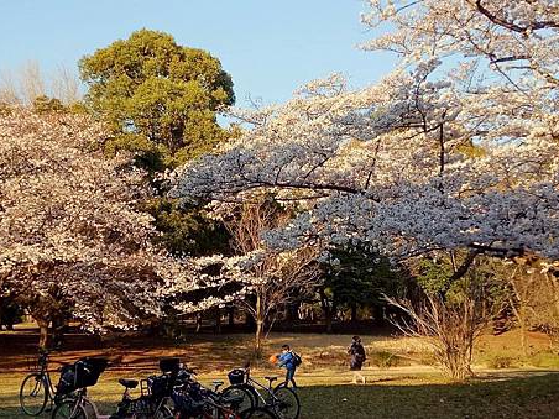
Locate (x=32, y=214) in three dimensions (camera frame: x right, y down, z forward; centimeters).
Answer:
(-519, 10, 1387)

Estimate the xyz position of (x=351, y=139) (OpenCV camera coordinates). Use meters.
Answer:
(0.97, -0.94, 8.89)

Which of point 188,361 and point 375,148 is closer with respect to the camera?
point 375,148

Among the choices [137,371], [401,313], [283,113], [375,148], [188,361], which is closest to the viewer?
[375,148]

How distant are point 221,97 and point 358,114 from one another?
51.8 ft

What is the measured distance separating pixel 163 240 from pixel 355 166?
12.9 m

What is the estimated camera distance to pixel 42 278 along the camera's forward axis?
1503 centimetres

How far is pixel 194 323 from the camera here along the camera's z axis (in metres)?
39.0

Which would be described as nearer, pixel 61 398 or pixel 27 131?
pixel 61 398

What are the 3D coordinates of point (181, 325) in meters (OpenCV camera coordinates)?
(-3.77, 4.46, 25.39)

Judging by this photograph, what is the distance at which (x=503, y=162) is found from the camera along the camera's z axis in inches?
317

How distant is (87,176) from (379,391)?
26.7 ft

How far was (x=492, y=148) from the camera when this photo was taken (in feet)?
28.2

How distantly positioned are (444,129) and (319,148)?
1.68 m

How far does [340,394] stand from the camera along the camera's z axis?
11.0 meters

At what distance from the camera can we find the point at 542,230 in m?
7.49

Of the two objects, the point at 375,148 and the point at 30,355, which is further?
the point at 30,355

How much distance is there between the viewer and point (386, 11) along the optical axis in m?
7.87

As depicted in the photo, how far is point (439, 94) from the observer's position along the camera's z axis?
796 centimetres

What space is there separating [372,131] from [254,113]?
3.62m

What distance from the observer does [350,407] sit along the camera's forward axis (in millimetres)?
9458

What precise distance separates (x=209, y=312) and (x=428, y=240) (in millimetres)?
26404

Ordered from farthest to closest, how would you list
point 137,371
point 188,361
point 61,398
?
point 188,361 > point 137,371 > point 61,398
